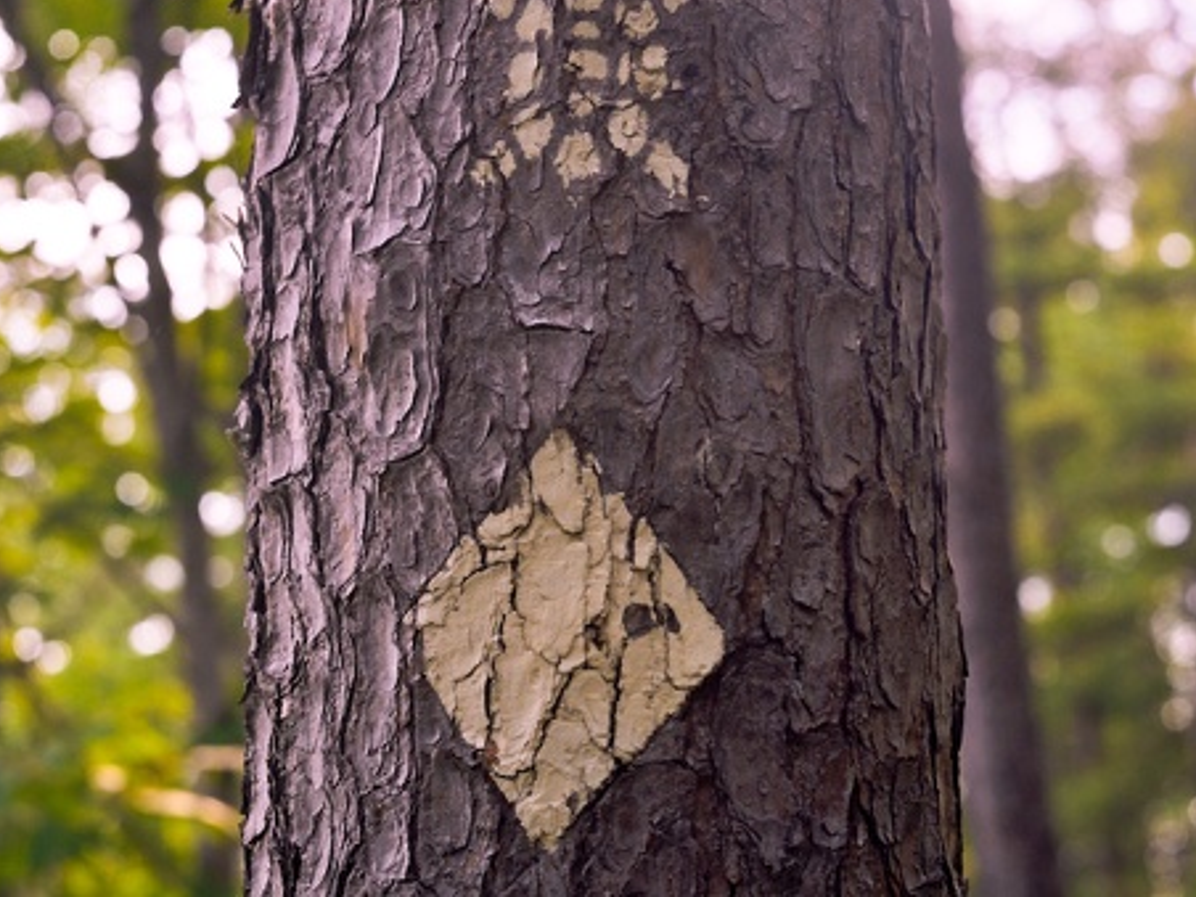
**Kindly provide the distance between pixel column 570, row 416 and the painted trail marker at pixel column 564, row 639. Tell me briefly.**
Roughly 9.3 cm.

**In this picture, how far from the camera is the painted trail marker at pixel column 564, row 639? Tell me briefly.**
101.3 cm or so.

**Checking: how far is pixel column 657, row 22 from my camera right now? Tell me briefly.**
Around 102.3 cm.

